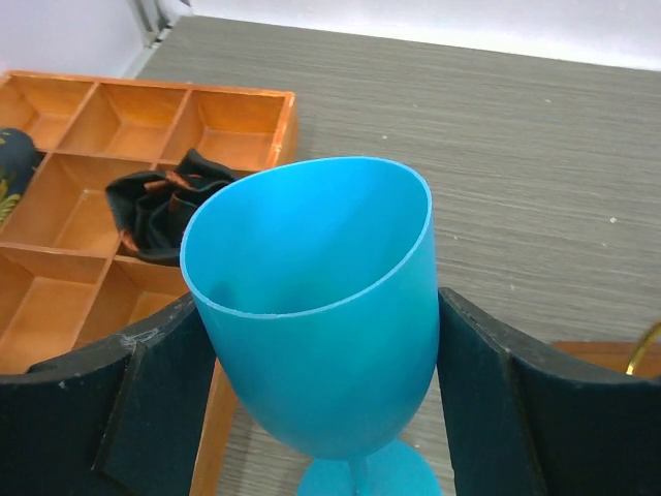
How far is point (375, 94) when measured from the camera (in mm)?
406

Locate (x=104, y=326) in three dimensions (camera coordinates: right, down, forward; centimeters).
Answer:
(-14.2, 4.8, 25.2)

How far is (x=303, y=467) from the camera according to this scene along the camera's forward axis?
0.23 metres

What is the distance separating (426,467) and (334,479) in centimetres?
4.8

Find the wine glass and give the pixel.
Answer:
(315, 300)

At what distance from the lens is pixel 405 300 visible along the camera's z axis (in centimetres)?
9.8

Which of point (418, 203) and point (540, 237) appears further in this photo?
point (540, 237)

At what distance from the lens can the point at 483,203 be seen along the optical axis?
33.4cm

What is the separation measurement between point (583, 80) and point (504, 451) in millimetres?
456

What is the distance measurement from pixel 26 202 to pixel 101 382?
0.919ft

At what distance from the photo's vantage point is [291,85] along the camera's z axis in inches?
16.33

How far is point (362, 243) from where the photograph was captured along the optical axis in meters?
0.16

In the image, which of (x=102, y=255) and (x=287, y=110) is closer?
(x=102, y=255)

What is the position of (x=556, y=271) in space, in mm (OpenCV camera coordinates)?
(169, 16, 300)

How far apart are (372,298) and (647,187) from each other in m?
0.37

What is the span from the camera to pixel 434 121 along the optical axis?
0.39 m

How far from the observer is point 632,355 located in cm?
24.8
